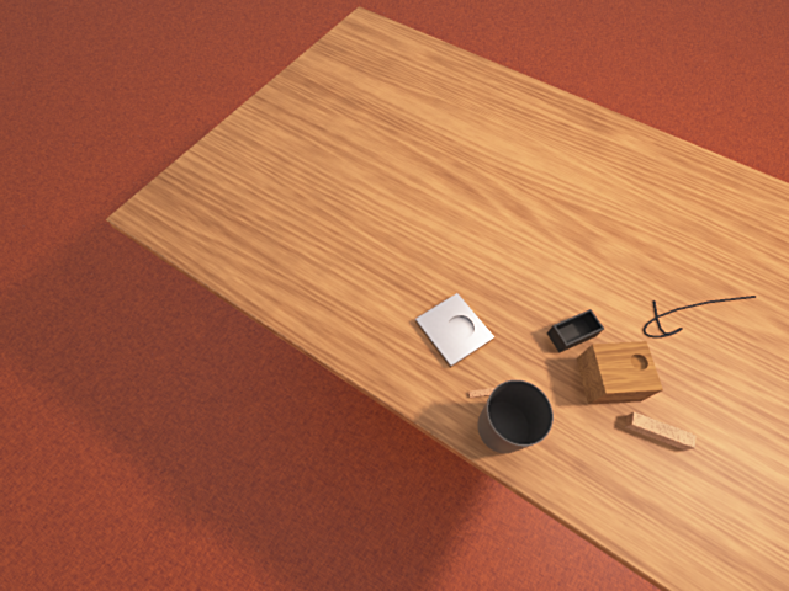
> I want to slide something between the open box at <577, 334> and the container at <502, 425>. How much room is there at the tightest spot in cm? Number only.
12.5
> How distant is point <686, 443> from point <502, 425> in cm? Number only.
27.4
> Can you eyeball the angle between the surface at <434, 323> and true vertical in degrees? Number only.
90
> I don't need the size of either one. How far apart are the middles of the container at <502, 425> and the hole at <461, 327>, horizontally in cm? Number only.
17.6
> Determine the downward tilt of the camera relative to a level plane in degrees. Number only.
62
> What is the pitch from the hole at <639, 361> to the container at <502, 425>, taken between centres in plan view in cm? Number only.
22.3
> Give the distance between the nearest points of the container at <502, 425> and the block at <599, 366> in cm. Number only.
10.4
